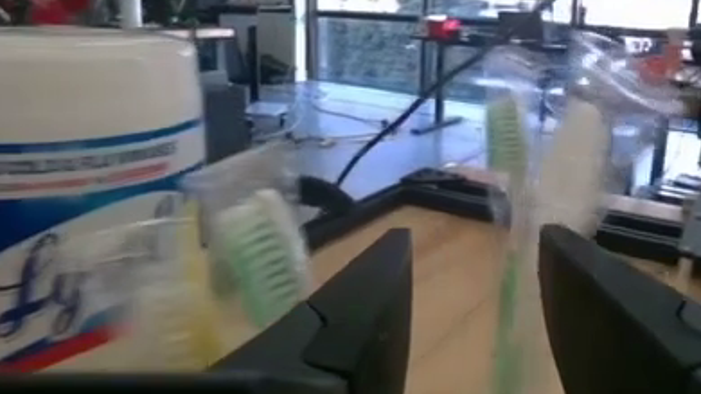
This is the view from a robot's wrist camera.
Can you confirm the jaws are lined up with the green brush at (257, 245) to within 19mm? Nope
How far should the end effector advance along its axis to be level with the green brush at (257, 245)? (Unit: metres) Around 0.012m forward.
